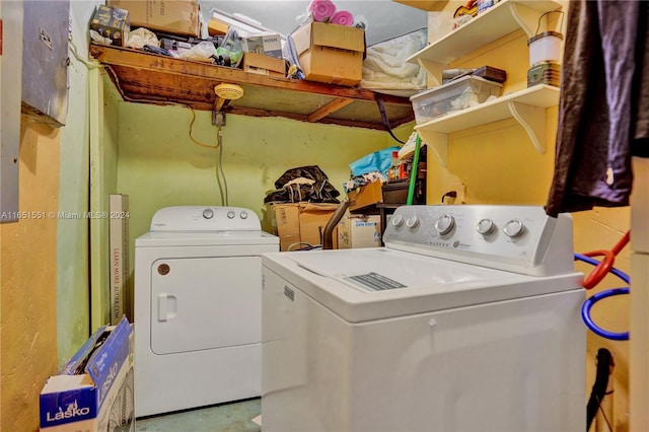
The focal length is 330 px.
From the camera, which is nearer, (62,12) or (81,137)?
(62,12)

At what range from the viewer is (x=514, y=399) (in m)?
0.79

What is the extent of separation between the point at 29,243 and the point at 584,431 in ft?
5.49

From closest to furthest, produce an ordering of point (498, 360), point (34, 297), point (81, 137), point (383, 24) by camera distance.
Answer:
point (498, 360) < point (34, 297) < point (81, 137) < point (383, 24)

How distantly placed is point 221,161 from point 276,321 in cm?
199

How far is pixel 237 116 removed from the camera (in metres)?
2.81

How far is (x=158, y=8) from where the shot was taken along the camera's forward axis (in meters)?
1.92

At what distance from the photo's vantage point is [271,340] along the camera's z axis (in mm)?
1119

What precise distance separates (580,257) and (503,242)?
270mm

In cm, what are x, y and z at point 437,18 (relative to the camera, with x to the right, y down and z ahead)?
(62, -109, 184)

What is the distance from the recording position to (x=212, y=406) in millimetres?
1878

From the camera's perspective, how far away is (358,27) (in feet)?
6.79

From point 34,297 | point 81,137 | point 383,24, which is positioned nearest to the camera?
point 34,297

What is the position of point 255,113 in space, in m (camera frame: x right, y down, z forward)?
(-0.59, -0.87, 2.83)

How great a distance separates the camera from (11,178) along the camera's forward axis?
0.84m

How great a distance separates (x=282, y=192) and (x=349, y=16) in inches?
50.6

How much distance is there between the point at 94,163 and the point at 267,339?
1356mm

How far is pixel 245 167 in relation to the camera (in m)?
2.82

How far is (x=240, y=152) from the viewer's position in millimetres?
2812

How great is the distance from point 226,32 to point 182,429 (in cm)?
232

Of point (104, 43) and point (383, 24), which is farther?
point (383, 24)

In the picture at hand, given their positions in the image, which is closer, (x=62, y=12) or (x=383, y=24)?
(x=62, y=12)

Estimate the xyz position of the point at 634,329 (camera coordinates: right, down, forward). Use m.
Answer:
(0.55, 0.20, 0.60)
